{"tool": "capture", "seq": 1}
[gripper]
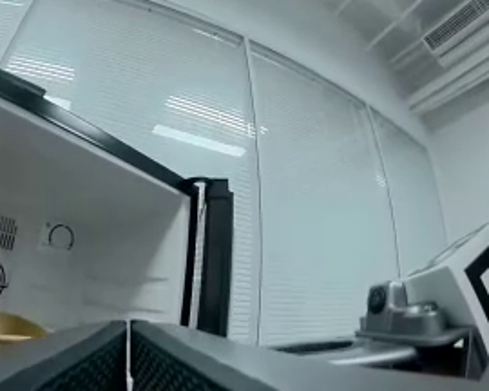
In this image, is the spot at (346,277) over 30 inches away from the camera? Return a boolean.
True
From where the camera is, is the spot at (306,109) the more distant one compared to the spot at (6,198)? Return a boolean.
True
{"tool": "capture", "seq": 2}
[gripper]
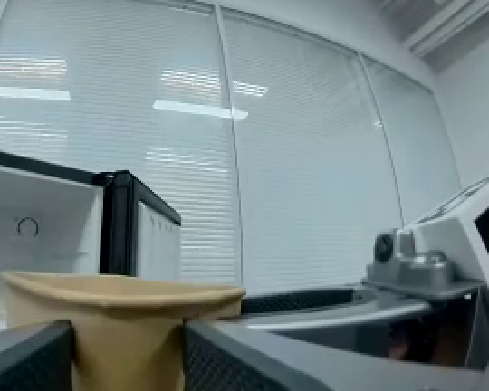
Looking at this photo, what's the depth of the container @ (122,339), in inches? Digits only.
3.3
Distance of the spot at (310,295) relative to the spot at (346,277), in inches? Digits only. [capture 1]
11.1
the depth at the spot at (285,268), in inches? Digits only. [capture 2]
45.7
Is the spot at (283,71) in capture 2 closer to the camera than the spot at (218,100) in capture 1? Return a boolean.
False
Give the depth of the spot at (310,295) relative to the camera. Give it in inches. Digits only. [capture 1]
46.0
